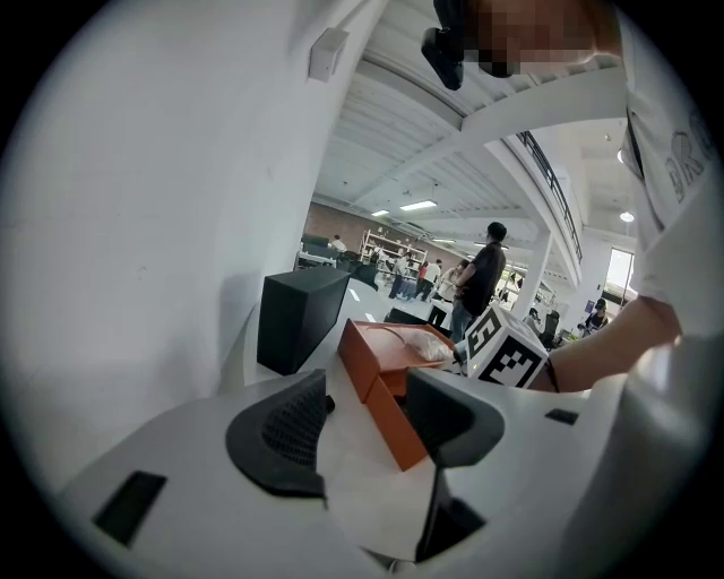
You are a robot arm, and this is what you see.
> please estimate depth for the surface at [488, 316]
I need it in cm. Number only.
18.3
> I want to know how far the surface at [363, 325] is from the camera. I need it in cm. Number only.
35.0
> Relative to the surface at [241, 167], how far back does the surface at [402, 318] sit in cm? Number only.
45.0
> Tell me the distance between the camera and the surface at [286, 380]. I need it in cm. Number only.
7.1
